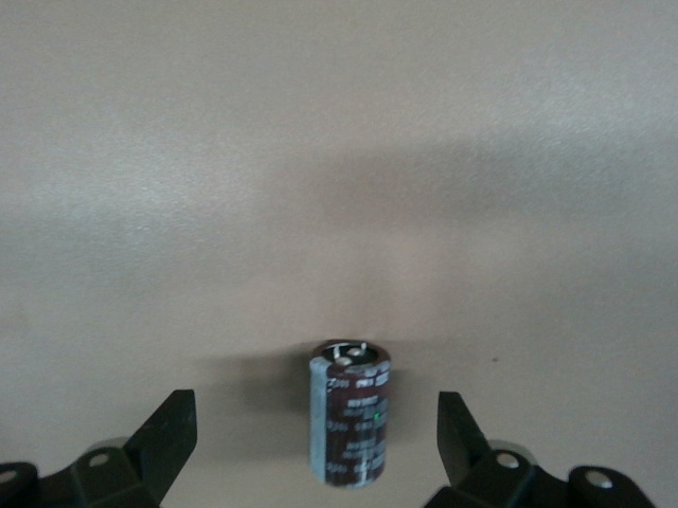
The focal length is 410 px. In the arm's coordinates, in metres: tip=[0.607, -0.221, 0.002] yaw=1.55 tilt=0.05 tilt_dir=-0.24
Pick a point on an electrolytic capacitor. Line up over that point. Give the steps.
Electrolytic capacitor: pixel (352, 414)
Going straight down, the gripper lands at: (316, 413)
Offset right in the picture ≈ 0.014 m
Offset up in the picture ≈ 0.010 m
Picture right, in the arm's axes = (cos(yaw), sin(yaw)) = (cos(1.55), sin(1.55)) = (0.021, 1.000)
Picture up, in the arm's axes = (-sin(yaw), cos(yaw)) = (-1.000, 0.021)
Move = offset right × picture right + offset up × picture up = 0.014 × (0.021, 1.000) + 0.010 × (-1.000, 0.021) = (-0.010, 0.014) m
Target = tip + move = (0.607, -0.221) + (-0.010, 0.014) = (0.597, -0.207) m
Distance to move = √((-0.010)² + 0.014²) = 0.017 m
Already lined up (within 0.02 m)? 0.017 < 0.02, so yes
